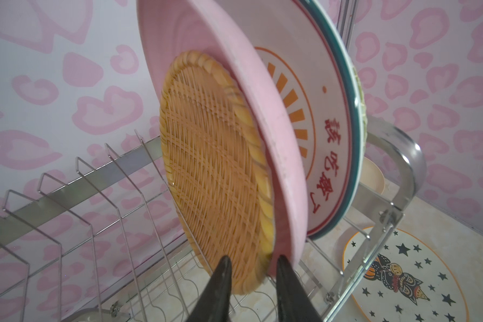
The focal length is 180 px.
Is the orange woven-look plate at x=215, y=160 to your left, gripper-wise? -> Yep
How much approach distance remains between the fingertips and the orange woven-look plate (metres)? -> About 0.069 m, forward only.
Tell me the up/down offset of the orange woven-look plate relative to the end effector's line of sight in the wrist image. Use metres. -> Estimate: 0.024 m up.
